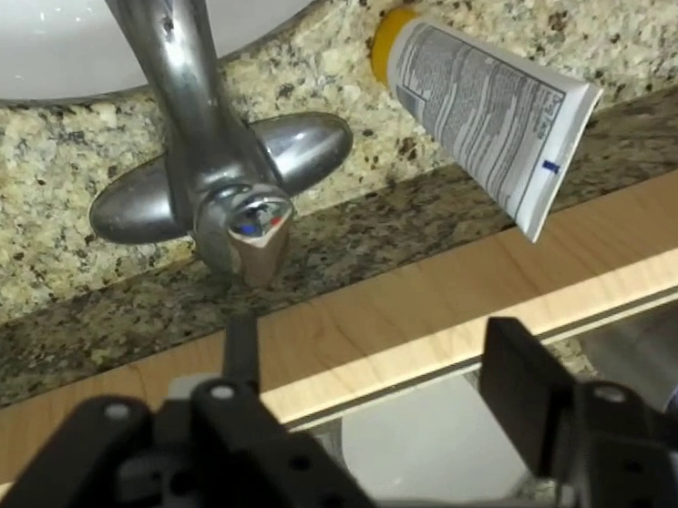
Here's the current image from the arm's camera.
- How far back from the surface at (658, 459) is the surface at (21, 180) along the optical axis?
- 25.2 cm farther.
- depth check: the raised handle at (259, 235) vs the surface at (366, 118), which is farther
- The farther one is the surface at (366, 118).
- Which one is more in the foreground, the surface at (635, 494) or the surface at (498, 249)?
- The surface at (635, 494) is nearer.
